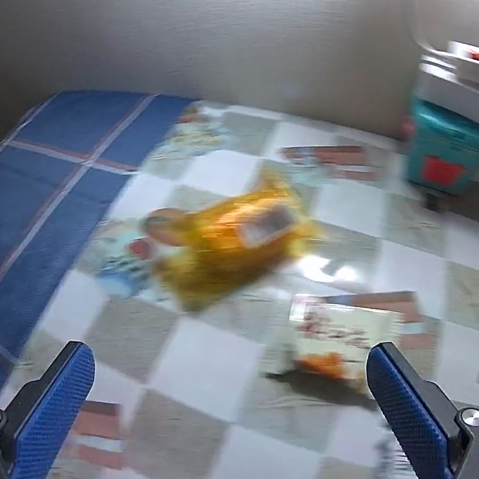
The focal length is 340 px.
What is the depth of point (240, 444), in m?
0.201
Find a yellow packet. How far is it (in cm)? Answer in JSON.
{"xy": [235, 245], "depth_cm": 24.9}
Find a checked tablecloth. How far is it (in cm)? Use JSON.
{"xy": [347, 469], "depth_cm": 18.3}
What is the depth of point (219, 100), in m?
0.413
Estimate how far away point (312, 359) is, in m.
0.212
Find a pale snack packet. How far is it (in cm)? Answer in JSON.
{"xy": [342, 335], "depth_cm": 21.9}
